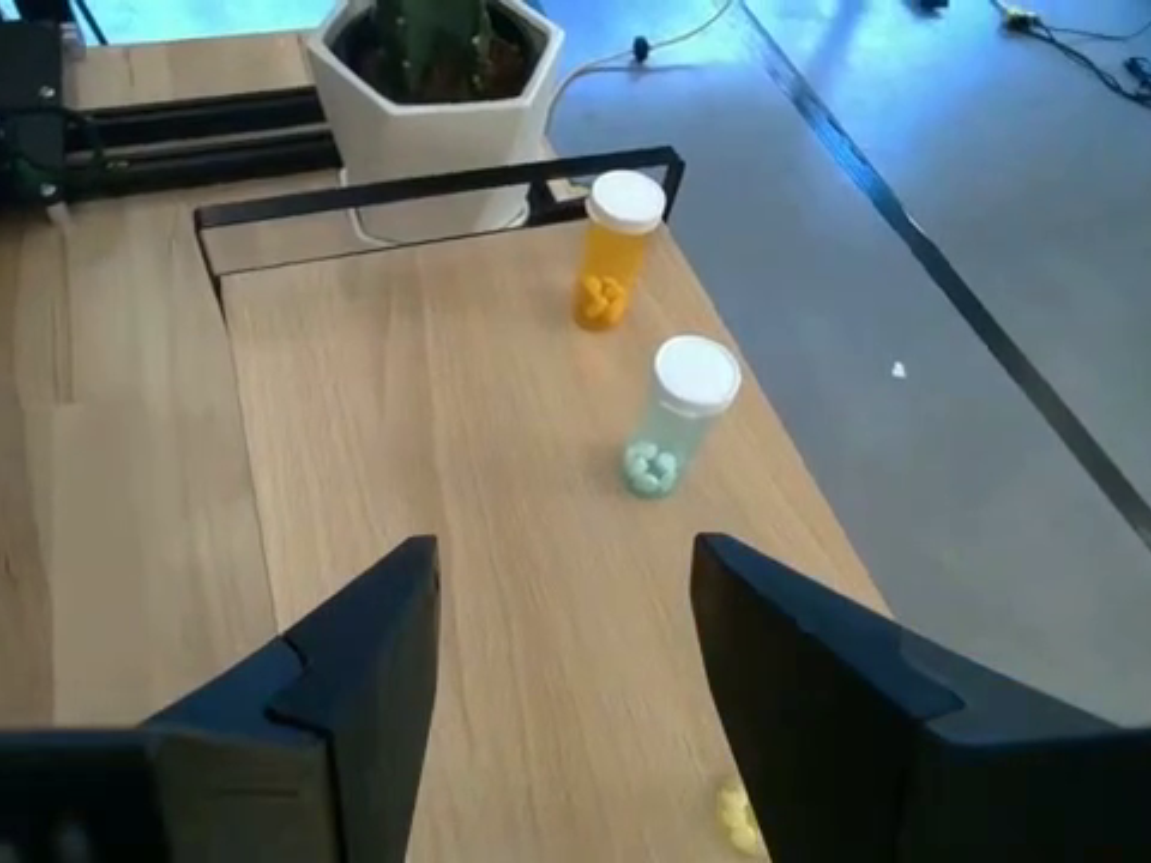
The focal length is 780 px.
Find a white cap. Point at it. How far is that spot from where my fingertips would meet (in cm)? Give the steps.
Where the fingertips would meet: pixel (580, 564), depth ≈ 10.9 cm
White cap: pixel (624, 202), depth ≈ 27.1 cm
Forward = object depth − fingertip depth = 27.1 − 10.9 = 16.2 cm
Right of the fingertips ≈ 3.1 cm
Down from the fingertips ≈ -9.9 cm
Total distance = √(forward² + right² + down²) = √(16.2² + 3.1² + (-9.9)²) = 19.2 cm
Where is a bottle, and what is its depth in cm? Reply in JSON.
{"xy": [694, 391], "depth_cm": 22.5}
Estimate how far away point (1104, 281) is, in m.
1.880
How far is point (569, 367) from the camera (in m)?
0.301
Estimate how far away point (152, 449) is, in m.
0.429
